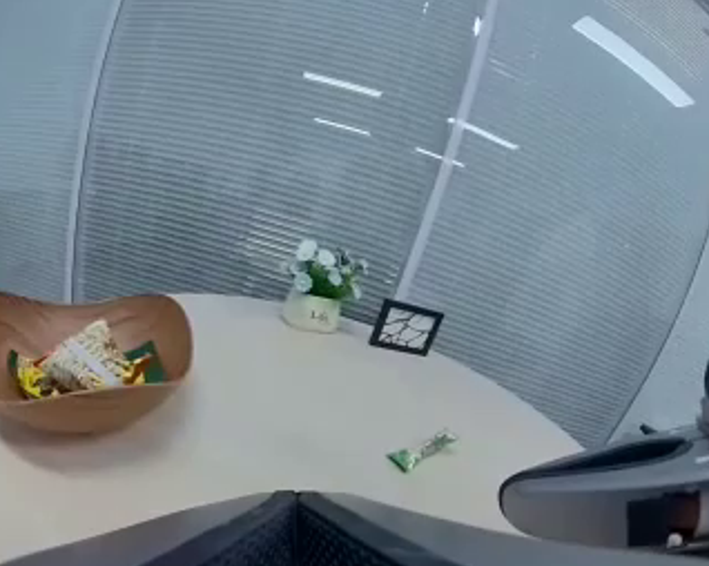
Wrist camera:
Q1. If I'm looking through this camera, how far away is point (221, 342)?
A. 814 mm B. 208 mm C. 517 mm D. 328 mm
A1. C.

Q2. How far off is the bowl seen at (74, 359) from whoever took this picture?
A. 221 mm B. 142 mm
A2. A.

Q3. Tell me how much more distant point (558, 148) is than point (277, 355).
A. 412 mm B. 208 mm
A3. A.

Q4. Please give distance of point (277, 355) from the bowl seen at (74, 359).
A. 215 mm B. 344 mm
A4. B.

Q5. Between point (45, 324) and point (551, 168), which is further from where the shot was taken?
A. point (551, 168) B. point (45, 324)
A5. A.

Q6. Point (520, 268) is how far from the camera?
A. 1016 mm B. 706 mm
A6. A.

